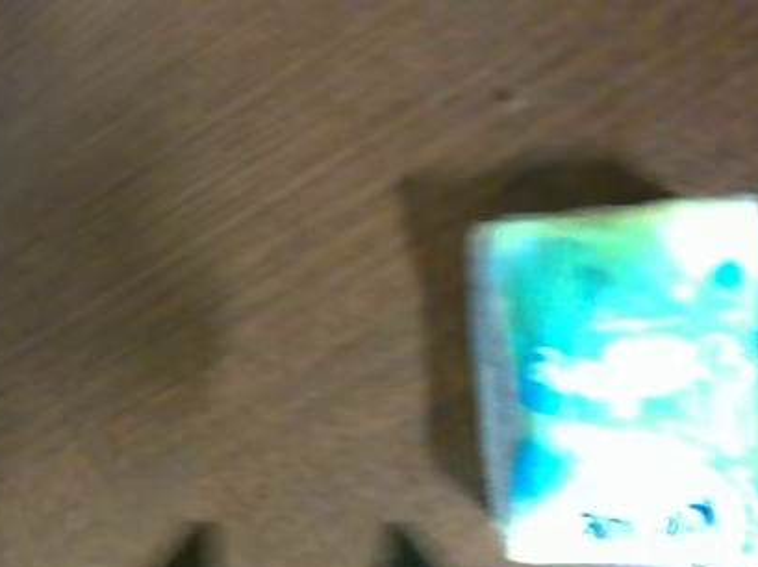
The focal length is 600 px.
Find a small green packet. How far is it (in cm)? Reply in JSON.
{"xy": [619, 289], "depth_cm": 11.4}
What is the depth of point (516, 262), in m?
0.120
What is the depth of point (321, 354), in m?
0.157
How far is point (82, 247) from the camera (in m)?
0.166
